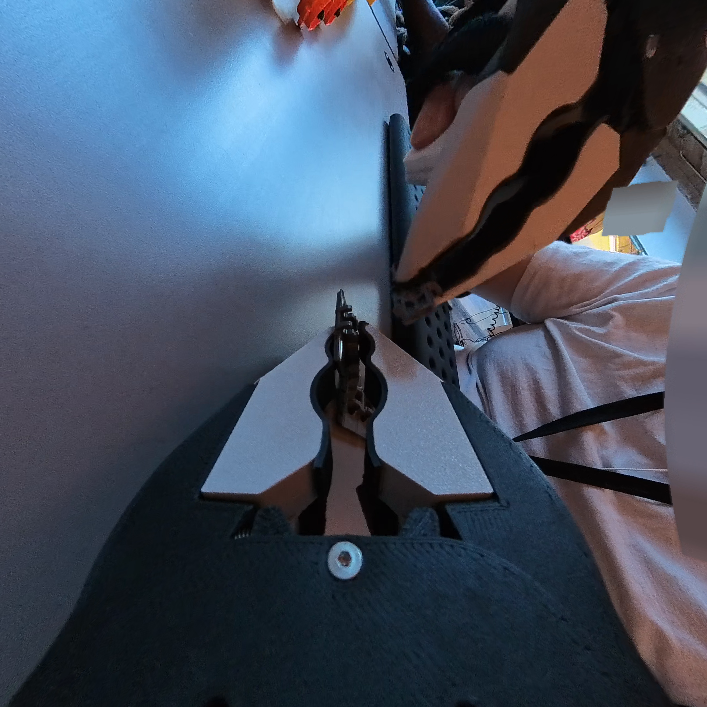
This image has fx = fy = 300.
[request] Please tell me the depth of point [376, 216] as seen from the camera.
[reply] From the viewpoint of this photo, point [376, 216] is 291 mm away.
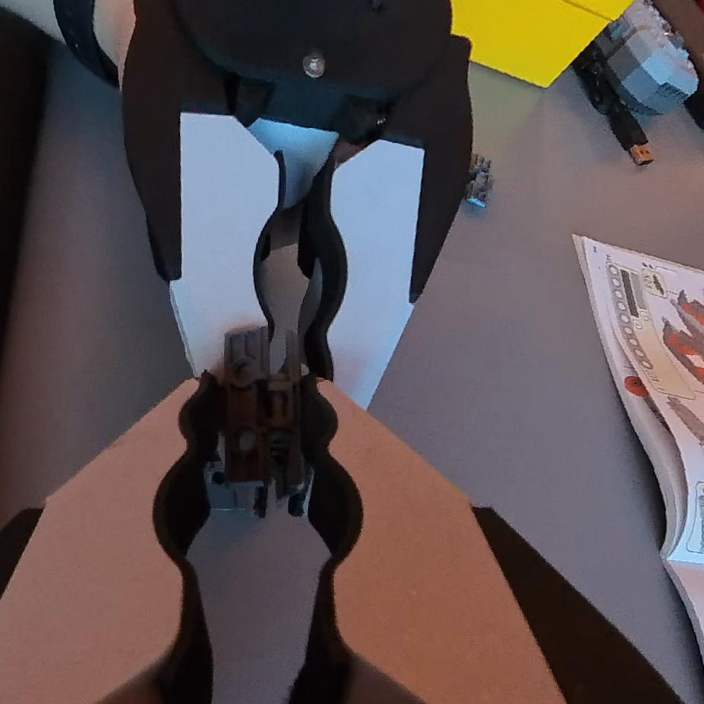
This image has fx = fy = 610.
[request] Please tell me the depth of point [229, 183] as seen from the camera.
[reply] From the viewpoint of this photo, point [229, 183] is 156 mm away.
